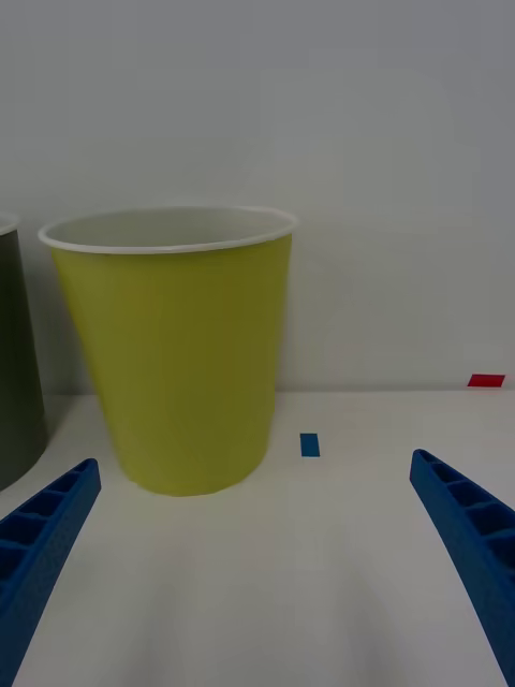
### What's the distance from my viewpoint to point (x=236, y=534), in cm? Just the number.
34

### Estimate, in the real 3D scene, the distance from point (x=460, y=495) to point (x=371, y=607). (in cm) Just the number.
21

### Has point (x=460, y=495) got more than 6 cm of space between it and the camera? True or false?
true

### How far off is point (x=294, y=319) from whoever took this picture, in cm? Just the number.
50

